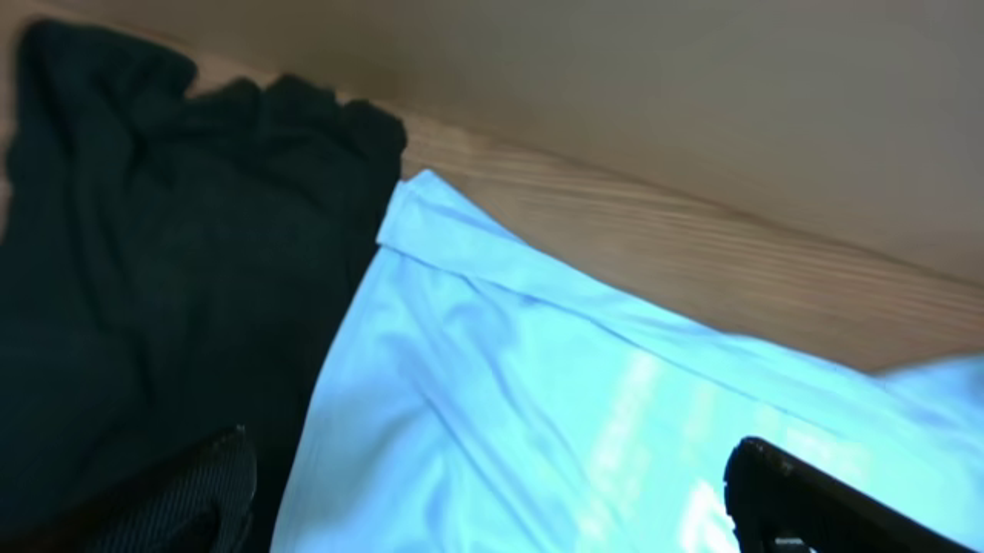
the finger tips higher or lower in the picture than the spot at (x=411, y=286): lower
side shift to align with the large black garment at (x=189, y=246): left by 22.4 centimetres
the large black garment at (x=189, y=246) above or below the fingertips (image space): above
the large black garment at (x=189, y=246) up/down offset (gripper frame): down by 6.8 centimetres
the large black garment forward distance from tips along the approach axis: 26.6 centimetres
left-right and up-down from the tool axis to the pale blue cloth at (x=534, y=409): right by 3.3 centimetres, then down by 20.6 centimetres
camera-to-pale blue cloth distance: 41.1 centimetres
